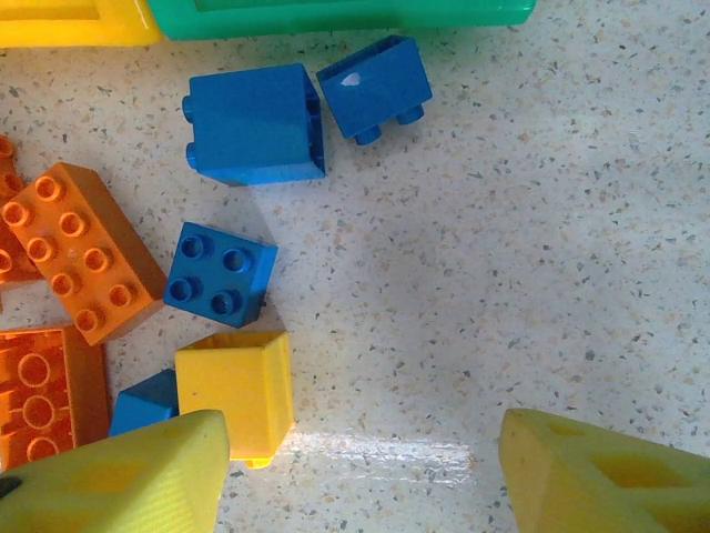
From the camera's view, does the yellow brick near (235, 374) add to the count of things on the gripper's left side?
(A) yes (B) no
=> (A)
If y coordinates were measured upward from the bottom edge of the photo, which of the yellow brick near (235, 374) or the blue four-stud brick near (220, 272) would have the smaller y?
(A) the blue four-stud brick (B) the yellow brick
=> (B)
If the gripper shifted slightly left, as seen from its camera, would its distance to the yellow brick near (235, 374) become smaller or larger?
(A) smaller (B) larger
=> (A)
